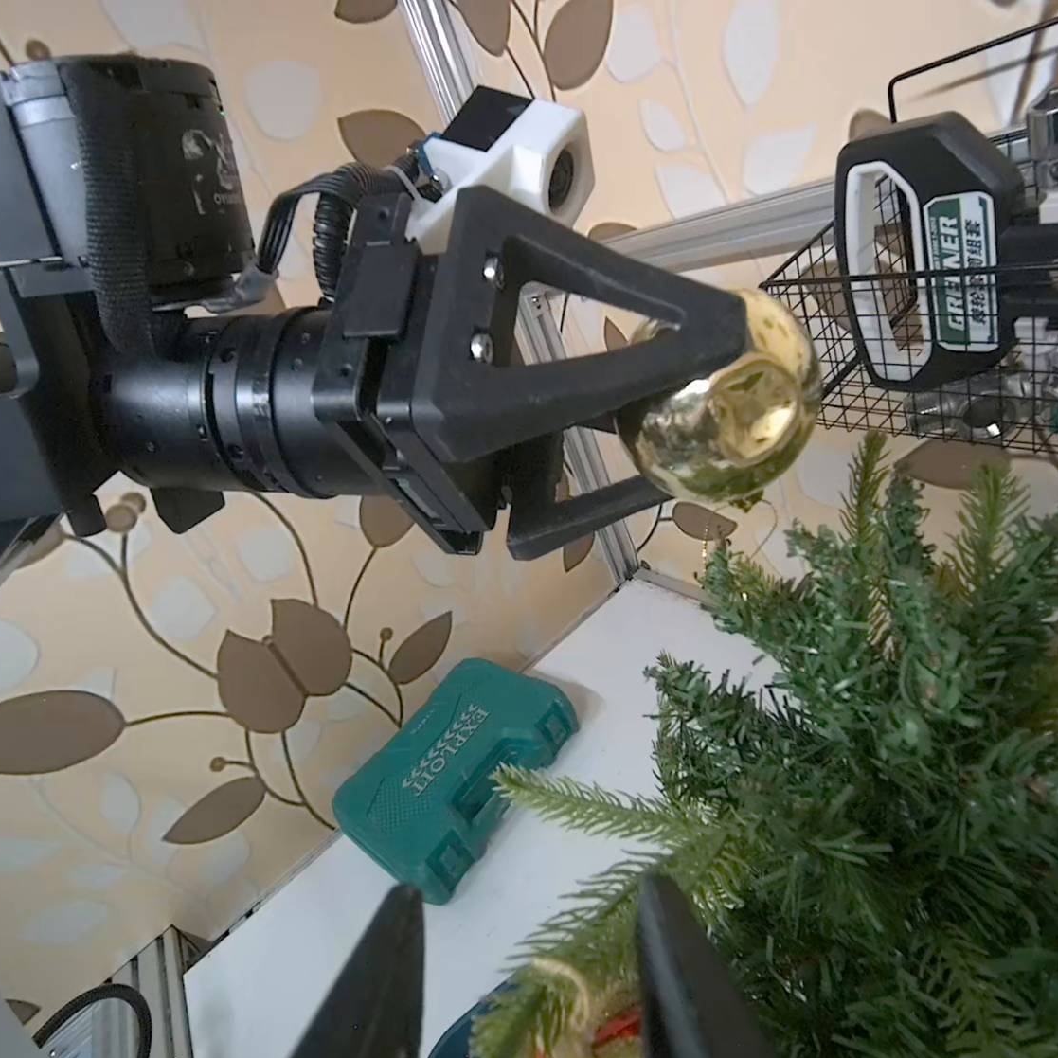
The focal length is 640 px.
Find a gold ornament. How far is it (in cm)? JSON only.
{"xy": [742, 431], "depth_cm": 17.1}
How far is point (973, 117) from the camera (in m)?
0.380
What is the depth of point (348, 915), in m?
0.687
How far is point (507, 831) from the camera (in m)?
0.670
